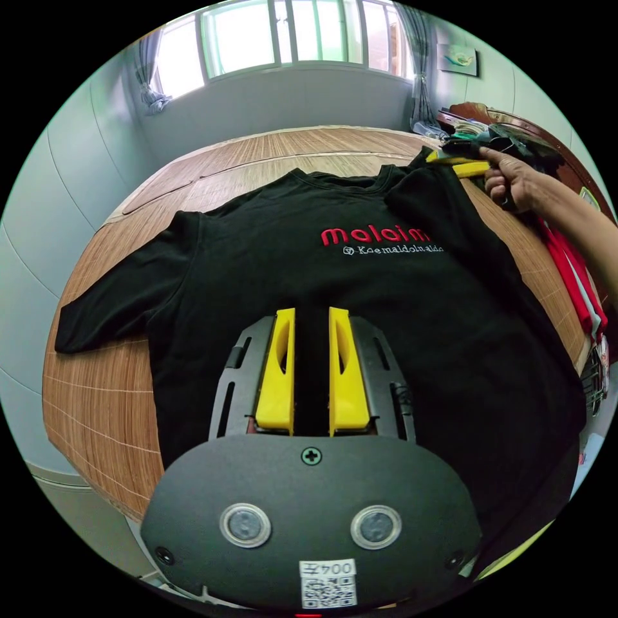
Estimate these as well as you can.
Compare the depth of pixel column 393, row 239 and pixel column 229, row 213; which is closer to the camera? Pixel column 393, row 239.
From this vantage point, how far off is pixel column 174, row 257? ~11.5 in.
From where this photo was taken, how far away is pixel column 376, row 191? ~14.6 in.
So how far away from us is pixel column 371, row 246 in this picture? ~10.9 in.
How much is the distance from pixel column 229, row 213 to pixel column 371, row 246? ~12.6 in.
For this image, determine the depth of pixel column 200, row 430. ~6.3 in.
Camera-to-pixel column 410, row 341 range? ~7.8 in.
